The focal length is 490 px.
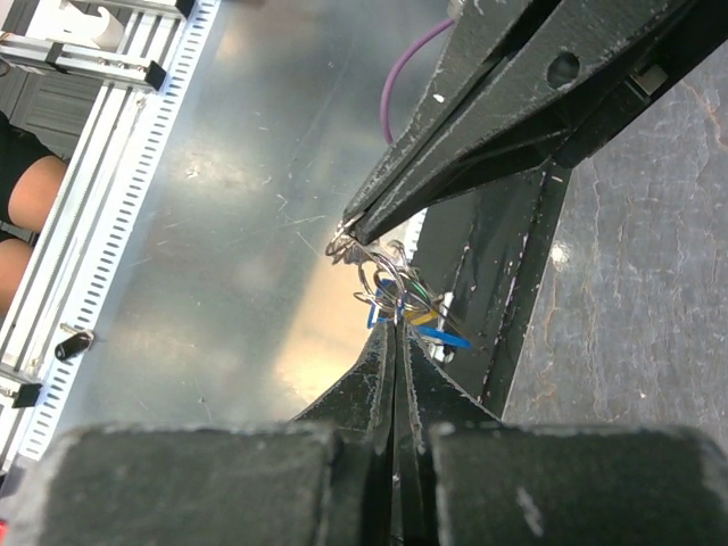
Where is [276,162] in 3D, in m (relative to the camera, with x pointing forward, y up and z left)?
(0.602, 0.134, 0.103)

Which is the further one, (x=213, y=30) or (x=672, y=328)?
(x=213, y=30)

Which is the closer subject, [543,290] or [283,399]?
[543,290]

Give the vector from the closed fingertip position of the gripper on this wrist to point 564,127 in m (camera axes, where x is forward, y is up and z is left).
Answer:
(0.009, 0.066, -0.057)

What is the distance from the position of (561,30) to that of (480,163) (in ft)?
0.181

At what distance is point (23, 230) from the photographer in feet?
2.893

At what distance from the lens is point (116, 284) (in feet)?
2.052

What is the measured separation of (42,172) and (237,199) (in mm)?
421

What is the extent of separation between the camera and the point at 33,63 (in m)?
0.699

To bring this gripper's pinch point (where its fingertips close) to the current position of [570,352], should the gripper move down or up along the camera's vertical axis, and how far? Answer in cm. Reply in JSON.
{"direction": "down", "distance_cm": 6.3}

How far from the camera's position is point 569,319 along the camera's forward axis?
0.493 m

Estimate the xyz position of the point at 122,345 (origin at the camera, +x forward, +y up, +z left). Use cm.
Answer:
(60.9, -8.7, 28.8)

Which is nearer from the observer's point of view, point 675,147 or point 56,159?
point 675,147

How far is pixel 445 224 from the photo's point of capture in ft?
1.763

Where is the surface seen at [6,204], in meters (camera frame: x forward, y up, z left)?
(0.819, 0.109, 0.566)

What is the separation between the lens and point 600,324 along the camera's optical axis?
0.484m

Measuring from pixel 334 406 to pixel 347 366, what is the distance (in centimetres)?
46.1

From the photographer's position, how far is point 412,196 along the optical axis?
15.2 cm

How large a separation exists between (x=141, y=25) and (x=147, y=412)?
1.677 ft

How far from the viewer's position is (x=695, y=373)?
45.5 cm

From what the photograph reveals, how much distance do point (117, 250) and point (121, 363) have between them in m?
0.140

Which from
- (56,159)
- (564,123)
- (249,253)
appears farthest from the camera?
(56,159)

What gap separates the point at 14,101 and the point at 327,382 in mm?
1897

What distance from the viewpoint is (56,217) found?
0.665 metres

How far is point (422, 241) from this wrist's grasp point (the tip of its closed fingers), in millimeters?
398

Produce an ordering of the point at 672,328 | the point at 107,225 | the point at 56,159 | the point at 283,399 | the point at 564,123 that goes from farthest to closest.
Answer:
the point at 56,159, the point at 107,225, the point at 283,399, the point at 672,328, the point at 564,123

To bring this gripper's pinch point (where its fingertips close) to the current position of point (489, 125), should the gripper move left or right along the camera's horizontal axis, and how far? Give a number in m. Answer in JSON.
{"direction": "right", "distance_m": 0.025}
